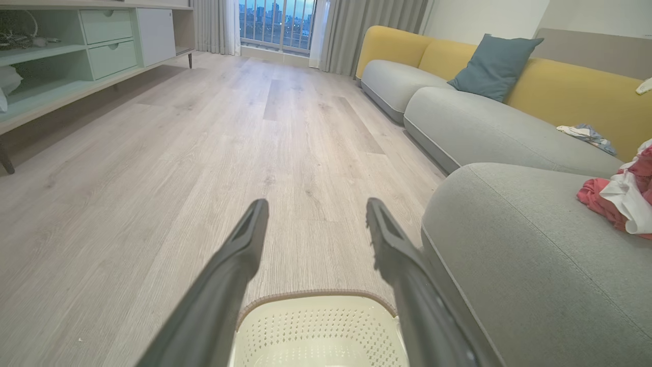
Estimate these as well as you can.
the spot at pixel x=592, y=119 further than 190 centimetres from cam
Answer: no
the spot at pixel x=243, y=72 further than 400 centimetres from cam
Answer: no
the spot at pixel x=197, y=112 further than 80 centimetres from cam
Answer: yes
the spot at pixel x=100, y=139 further than 200 centimetres from cam
Answer: no
the spot at pixel x=296, y=147 further than 300 centimetres from cam
Answer: no
the spot at pixel x=280, y=301 further than 71 centimetres from cam
Answer: no
how far is it the spot at pixel x=280, y=301 to the spot at pixel x=100, y=139
Use centimetres. Round it. Write numbers in words.
Answer: one hundred thirteen centimetres
How far into the scene is the spot at pixel x=575, y=213, counting from the camera, in centimetres? Round it. Write numbers in words.
Answer: forty-four centimetres
